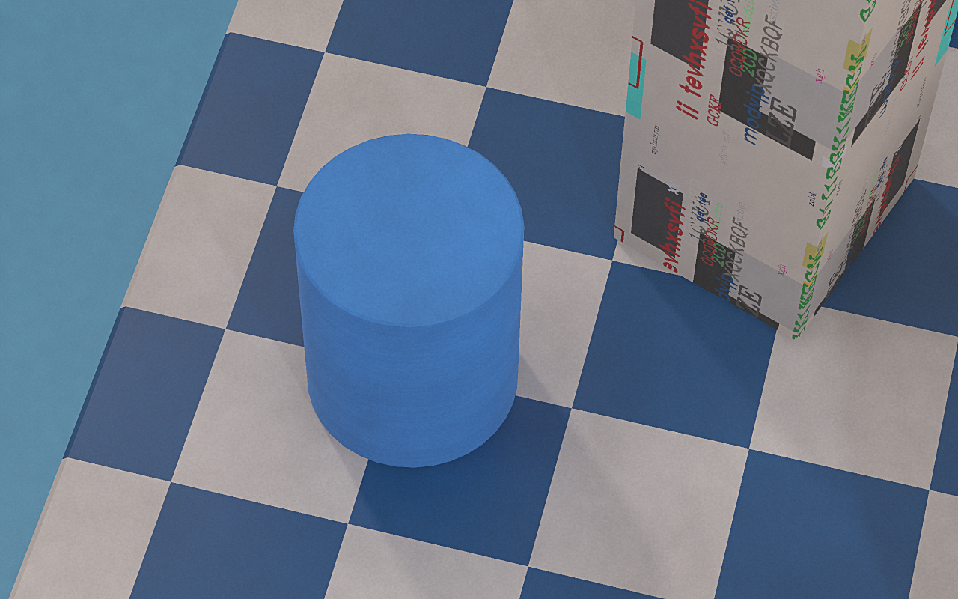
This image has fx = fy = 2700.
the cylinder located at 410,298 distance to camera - 71.5 cm.
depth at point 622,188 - 79.6 cm.
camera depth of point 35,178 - 190.9 cm.
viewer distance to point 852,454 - 78.2 cm.
